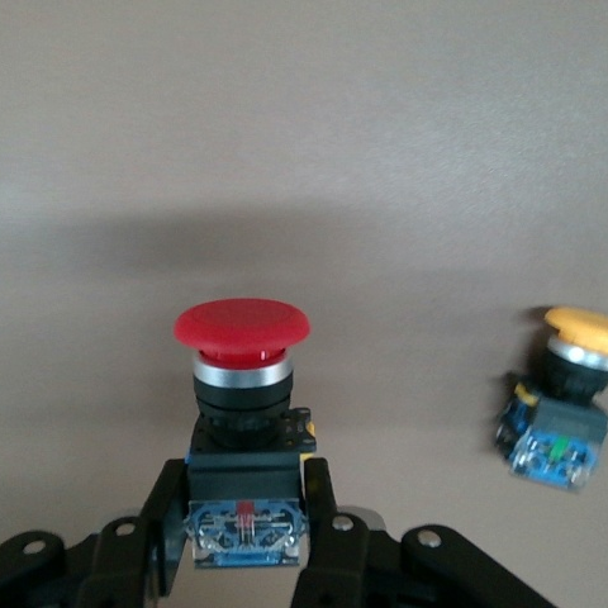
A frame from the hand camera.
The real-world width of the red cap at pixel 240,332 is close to 4 cm.
